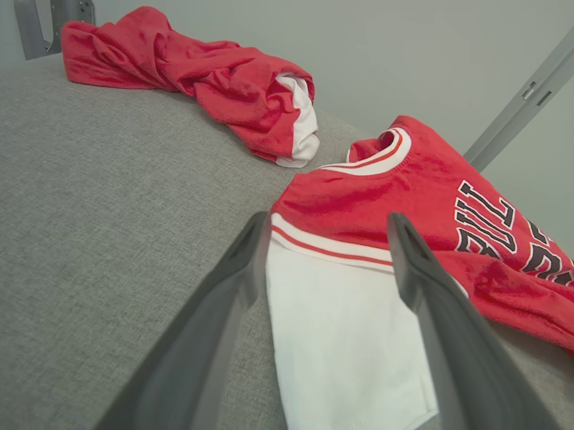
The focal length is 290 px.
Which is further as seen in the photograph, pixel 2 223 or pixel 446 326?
pixel 2 223

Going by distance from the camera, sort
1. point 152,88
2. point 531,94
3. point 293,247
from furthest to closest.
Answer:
point 531,94 → point 152,88 → point 293,247

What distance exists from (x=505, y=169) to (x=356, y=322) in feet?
2.252

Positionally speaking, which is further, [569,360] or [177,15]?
[177,15]

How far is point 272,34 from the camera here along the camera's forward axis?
0.576m

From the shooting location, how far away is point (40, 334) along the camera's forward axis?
0.131 m

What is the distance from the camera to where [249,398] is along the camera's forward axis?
5.37 inches

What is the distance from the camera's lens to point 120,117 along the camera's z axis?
0.233 metres

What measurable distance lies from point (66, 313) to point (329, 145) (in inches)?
9.73

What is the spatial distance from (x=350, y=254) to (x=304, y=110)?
0.444ft

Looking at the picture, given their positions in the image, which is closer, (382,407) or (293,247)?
(382,407)

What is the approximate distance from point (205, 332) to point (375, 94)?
0.648 m

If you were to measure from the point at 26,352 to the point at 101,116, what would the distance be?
0.551 ft

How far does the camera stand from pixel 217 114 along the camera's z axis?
0.823 ft

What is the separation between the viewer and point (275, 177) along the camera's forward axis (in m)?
0.238

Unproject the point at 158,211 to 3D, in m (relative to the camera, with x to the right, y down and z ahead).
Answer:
(-0.077, -0.002, 0.185)

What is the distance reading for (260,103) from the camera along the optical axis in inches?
9.41

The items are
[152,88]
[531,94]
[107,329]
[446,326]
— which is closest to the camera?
[446,326]

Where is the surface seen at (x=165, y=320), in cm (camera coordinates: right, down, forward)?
(-5.8, 5.1, 14.8)

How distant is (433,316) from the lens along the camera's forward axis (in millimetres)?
69

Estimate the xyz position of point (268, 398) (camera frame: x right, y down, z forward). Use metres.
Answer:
(-0.008, 0.086, 0.139)

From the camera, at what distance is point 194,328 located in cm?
6.9

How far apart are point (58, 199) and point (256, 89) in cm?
15.7
